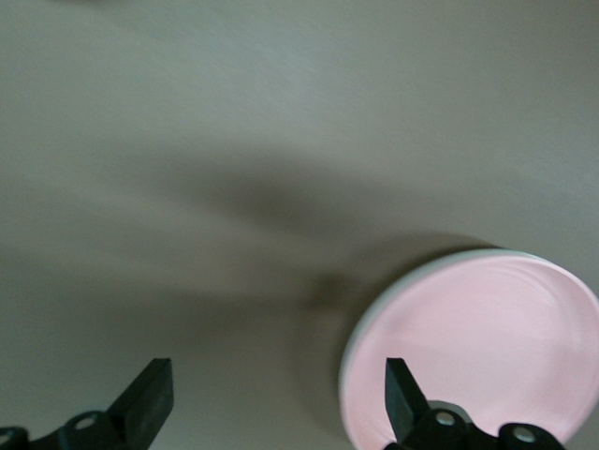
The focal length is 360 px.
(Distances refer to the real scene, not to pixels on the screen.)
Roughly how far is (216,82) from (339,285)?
0.508 ft

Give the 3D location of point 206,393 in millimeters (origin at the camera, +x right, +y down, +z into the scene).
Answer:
(-73, 124, 274)

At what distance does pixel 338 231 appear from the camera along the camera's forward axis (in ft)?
0.810

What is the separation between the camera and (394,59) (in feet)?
0.722

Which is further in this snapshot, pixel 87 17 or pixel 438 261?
pixel 438 261

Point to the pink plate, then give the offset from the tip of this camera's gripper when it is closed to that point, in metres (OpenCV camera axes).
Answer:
[486,356], offset (0.147, 0.033, 0.104)

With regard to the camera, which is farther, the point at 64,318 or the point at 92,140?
the point at 64,318

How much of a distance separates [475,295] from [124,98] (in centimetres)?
26.2

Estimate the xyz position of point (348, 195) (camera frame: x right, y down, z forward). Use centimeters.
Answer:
(3.1, -2.2, 24.1)

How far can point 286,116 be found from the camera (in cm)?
22.4

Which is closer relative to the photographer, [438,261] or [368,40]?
[368,40]

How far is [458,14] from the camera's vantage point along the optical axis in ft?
0.709

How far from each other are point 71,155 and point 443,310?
0.865 feet

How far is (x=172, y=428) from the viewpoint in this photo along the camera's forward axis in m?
0.280

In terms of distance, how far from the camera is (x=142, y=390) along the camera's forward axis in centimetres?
12.4

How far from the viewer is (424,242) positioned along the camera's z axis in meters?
0.254

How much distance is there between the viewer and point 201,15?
0.674 feet

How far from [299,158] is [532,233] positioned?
176mm
